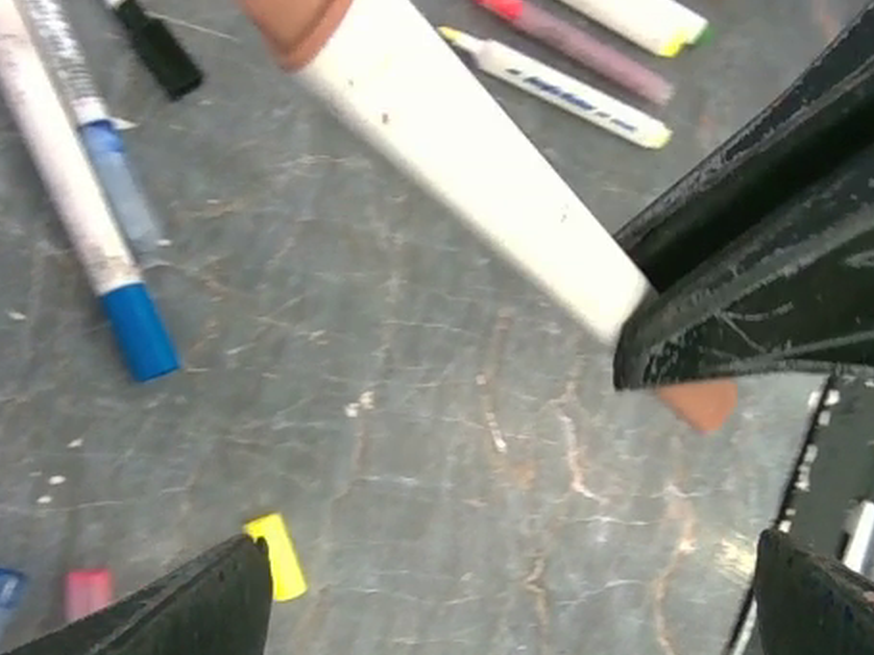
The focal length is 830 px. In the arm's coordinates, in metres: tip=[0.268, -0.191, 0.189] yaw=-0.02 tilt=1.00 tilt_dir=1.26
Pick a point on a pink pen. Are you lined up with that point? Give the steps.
Pink pen: pixel (588, 52)
Where the gripper would land, going straight down: (319, 521)
Offset right in the image ≈ 0.113 m
Offset up in the image ≈ 0.204 m
Image right, in the arm's axes = (cos(yaw), sin(yaw)) = (cos(-0.02), sin(-0.02)) = (1.000, -0.020)
Image up, in the arm's axes = (-sin(yaw), cos(yaw)) = (0.020, 1.000)
Move = offset right · image right + offset up · image up = 0.113 · (1.000, -0.020) + 0.204 · (0.020, 1.000) = (0.117, 0.202) m
New position = tip + move = (0.268, -0.191) + (0.117, 0.202) = (0.385, 0.011) m
Distance to move = √(0.117² + 0.202²) = 0.233 m
Lined up (within 0.02 m)? 0.233 ≥ 0.02, so no
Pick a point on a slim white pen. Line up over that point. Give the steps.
Slim white pen: pixel (24, 79)
Where the gripper would land, going straight down: (319, 521)
Offset right in the image ≈ -0.100 m
Offset up in the image ≈ 0.142 m
Image right, in the arm's axes = (cos(yaw), sin(yaw)) = (cos(-0.02), sin(-0.02)) = (1.000, -0.020)
Image up, in the arm's axes = (-sin(yaw), cos(yaw)) = (0.020, 1.000)
Move = offset right · image right + offset up · image up = -0.100 · (1.000, -0.020) + 0.142 · (0.020, 1.000) = (-0.097, 0.144) m
New position = tip + move = (0.268, -0.191) + (-0.097, 0.144) = (0.171, -0.047) m
Distance to move = √((-0.097)² + 0.144²) = 0.174 m
Already lined up (within 0.02 m)? 0.174 ≥ 0.02, so no
